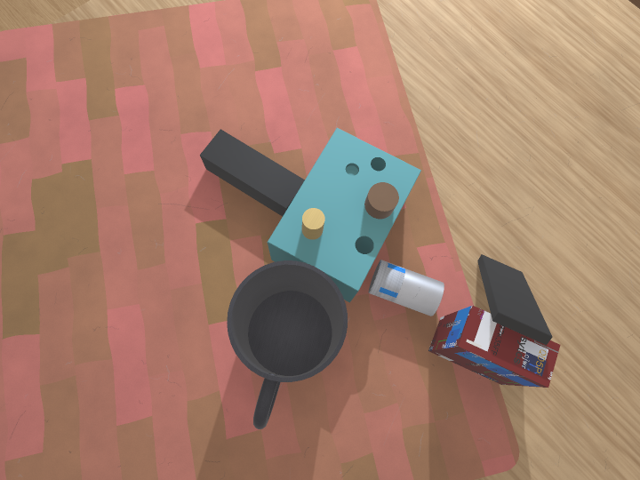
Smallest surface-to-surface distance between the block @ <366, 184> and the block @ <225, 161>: 0.005 meters
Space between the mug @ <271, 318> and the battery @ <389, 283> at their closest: 0.038 meters
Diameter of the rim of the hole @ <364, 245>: 0.016 meters
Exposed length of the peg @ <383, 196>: 0.019 meters
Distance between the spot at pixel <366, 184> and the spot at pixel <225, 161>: 0.137 meters
